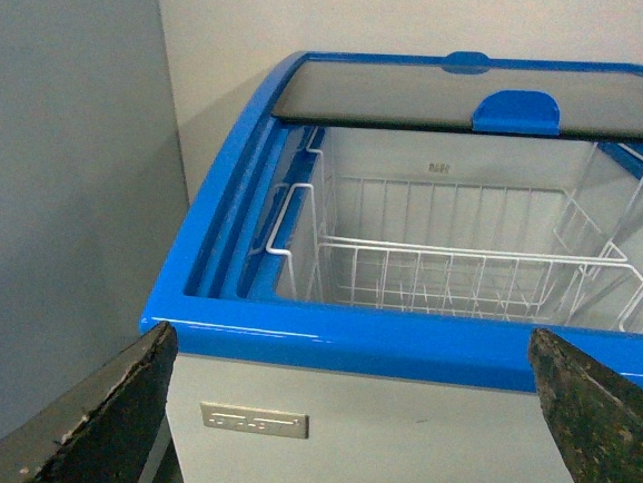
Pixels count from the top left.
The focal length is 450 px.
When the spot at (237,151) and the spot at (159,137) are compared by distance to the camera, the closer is the spot at (237,151).
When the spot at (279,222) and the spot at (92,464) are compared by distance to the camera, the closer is the spot at (92,464).
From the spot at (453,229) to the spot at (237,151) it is 50.9 cm.
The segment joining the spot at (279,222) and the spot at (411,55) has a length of 46.6 cm.
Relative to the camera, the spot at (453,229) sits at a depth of 78.8 cm.
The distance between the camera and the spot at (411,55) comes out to 72.1 cm.
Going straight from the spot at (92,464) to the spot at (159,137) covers 76.2 cm.
